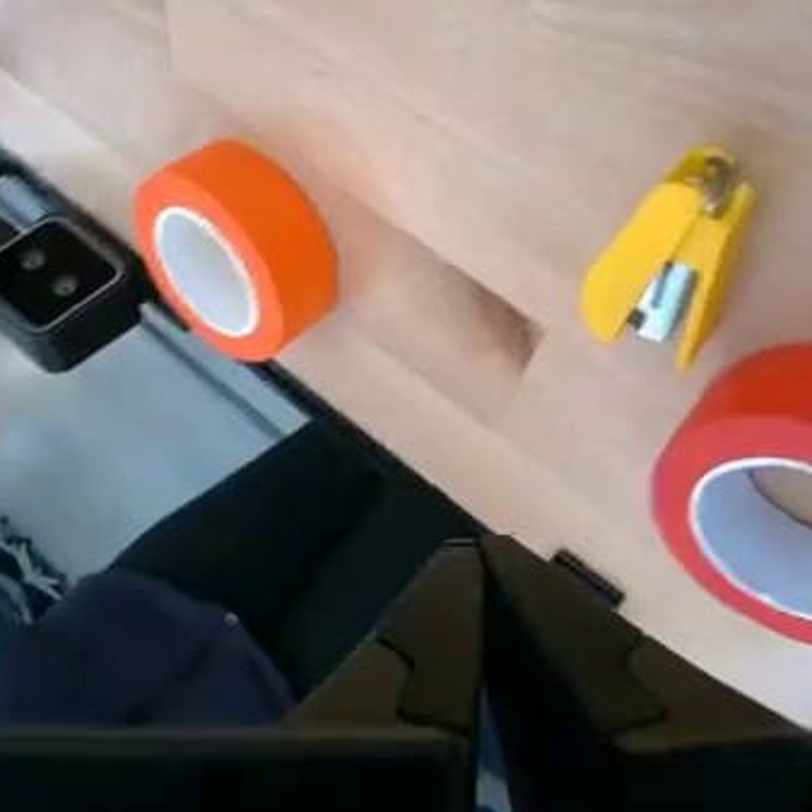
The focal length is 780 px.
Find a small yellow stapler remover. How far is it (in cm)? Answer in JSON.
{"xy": [654, 285], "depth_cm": 14.7}
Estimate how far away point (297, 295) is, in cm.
22.4
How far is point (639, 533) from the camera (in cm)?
22.2
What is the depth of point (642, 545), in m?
0.225
